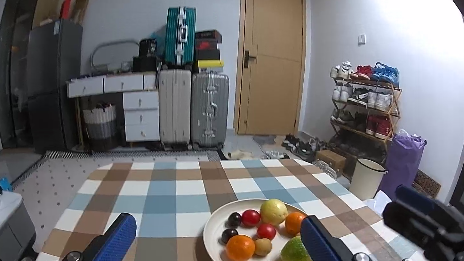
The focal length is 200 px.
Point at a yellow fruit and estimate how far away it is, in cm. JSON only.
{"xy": [273, 212], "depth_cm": 30.7}
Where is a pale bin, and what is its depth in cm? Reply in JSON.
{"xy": [367, 178], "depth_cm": 103.3}
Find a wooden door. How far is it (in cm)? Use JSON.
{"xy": [271, 63], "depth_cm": 222.4}
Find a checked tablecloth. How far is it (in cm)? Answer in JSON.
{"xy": [172, 200], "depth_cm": 39.1}
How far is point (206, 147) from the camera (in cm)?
193.0
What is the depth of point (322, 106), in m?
2.151
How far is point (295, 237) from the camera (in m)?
0.243
